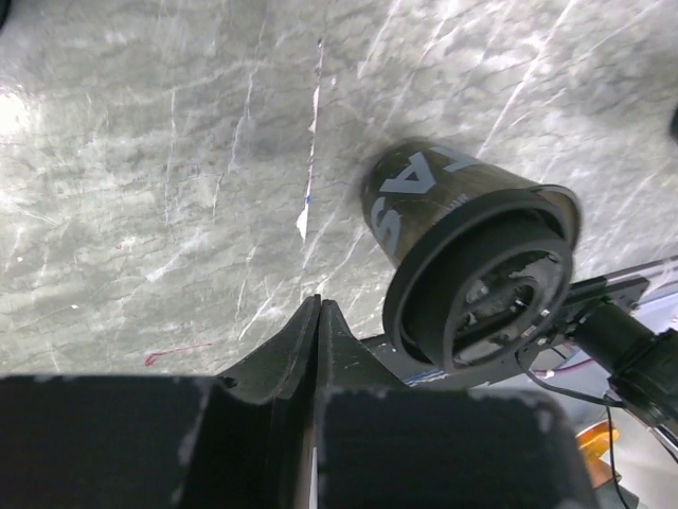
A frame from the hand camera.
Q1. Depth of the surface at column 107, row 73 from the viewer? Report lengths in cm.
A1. 16.1 cm

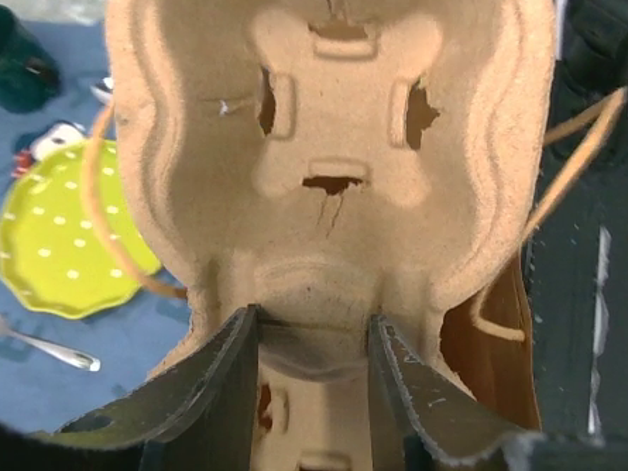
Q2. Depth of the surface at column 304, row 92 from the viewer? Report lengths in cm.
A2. 15.6 cm

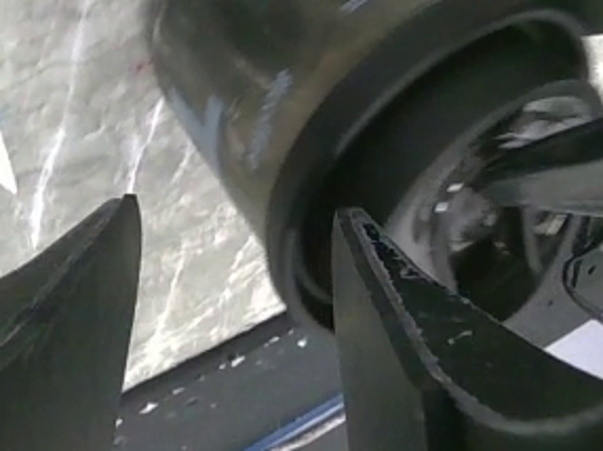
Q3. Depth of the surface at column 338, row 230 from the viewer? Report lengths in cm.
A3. 13.8 cm

